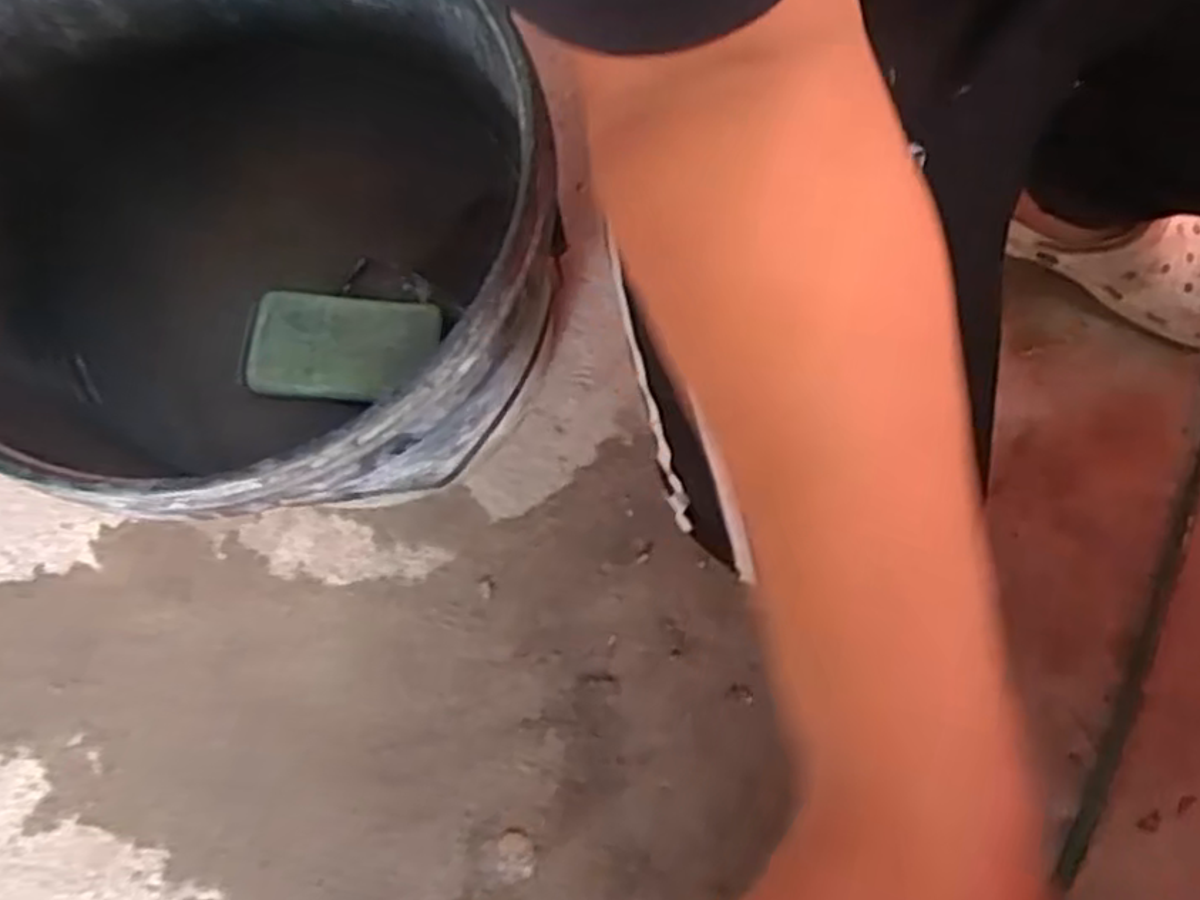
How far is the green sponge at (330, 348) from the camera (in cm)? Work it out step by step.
Endpoints: (248, 339), (434, 355)
Physical span ~ 10.8 cm
Span in pixels = sqrt((434 - 248)**2 + (355 - 339)**2) = 187 px
Focal length ~ 940 px
Distance = focal length * physical span / span in pixels = 940 * 10.8 / 187 = 54.3 cm
